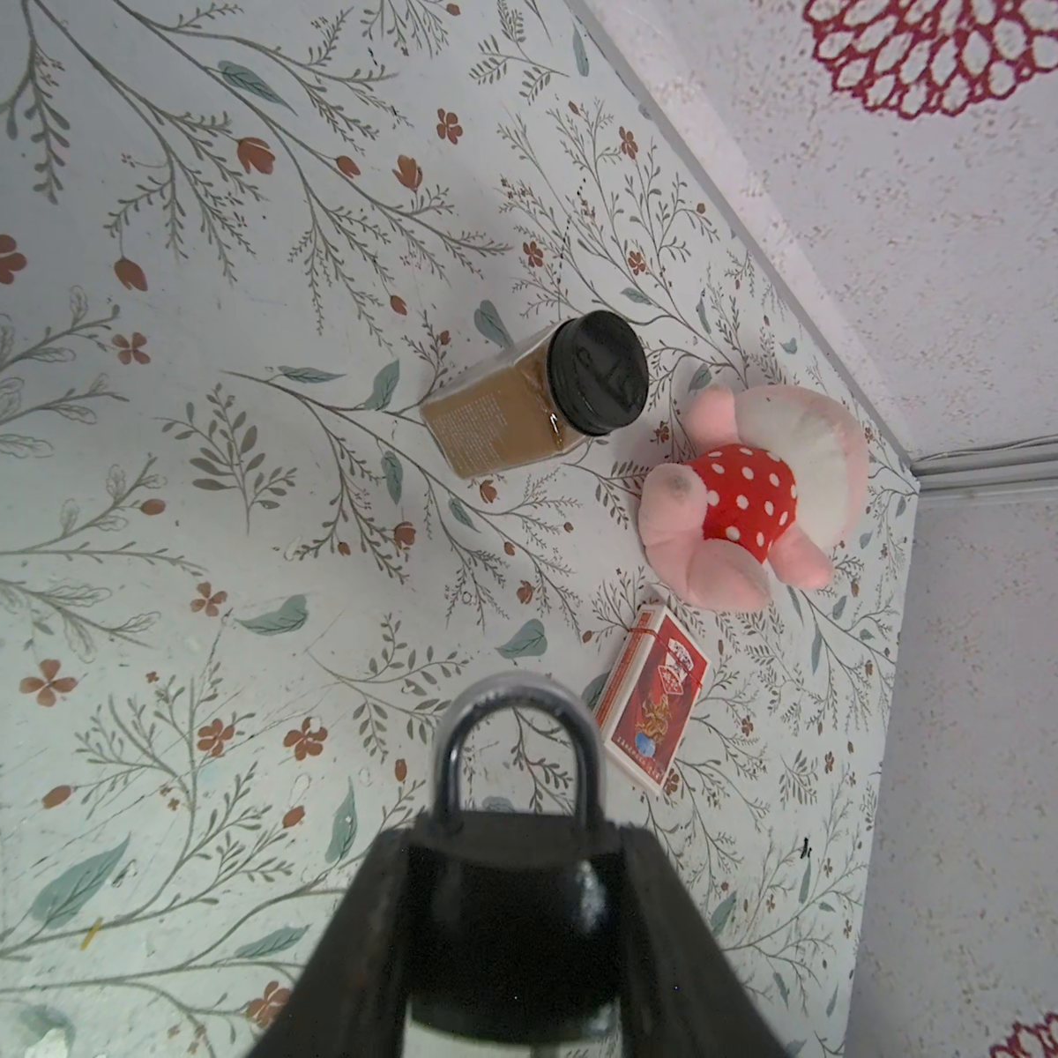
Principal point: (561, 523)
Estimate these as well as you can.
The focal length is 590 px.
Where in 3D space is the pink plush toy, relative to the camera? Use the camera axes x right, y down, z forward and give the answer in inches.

[6.0, -0.6, 14.0]

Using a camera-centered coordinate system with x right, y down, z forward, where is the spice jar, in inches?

[0.7, -1.9, 8.6]

